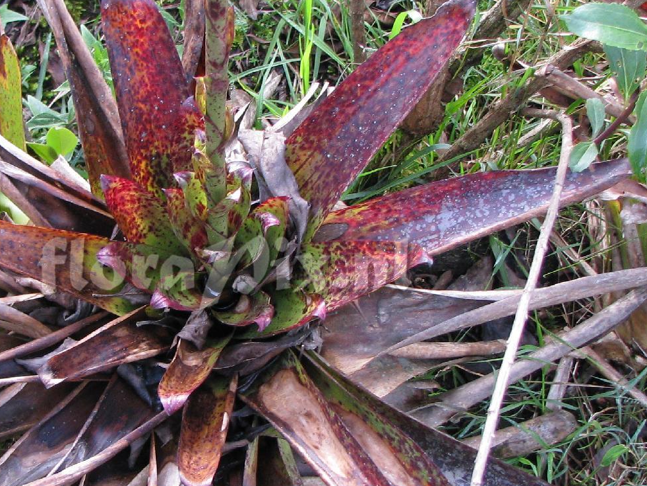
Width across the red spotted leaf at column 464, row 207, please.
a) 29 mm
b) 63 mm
b
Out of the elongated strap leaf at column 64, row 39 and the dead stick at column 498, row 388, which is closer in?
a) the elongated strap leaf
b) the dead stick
b
